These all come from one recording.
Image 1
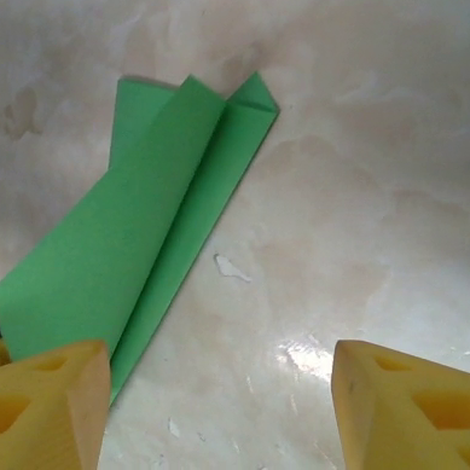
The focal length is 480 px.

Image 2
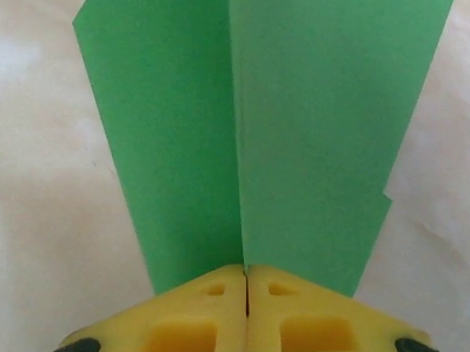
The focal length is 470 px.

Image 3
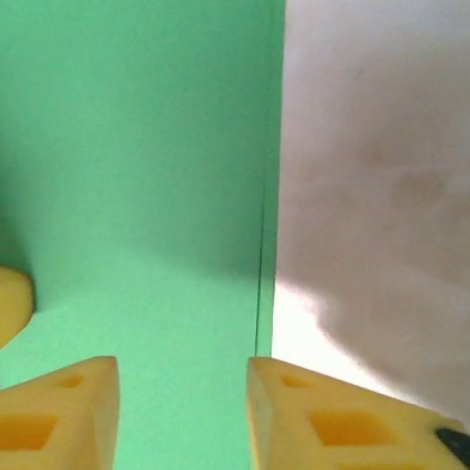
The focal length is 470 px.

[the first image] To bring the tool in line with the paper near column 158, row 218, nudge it left.
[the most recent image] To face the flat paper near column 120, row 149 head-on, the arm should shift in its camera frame up.
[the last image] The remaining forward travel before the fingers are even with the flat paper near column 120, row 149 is 4.0 centimetres.
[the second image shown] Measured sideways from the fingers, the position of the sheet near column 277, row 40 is 1.0 centimetres to the right.
